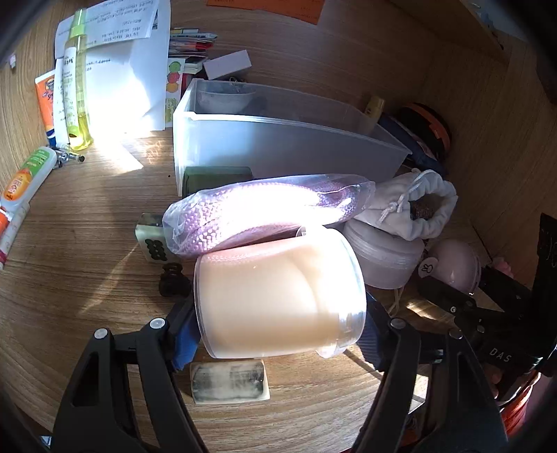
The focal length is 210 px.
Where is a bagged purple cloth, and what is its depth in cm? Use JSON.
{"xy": [265, 213], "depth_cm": 9.2}
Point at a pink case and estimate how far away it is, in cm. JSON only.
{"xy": [453, 265], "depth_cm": 12.1}
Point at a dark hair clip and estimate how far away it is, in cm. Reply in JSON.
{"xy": [174, 279], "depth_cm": 11.4}
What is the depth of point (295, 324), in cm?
7.6
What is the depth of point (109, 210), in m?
0.148
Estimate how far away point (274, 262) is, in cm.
8.5
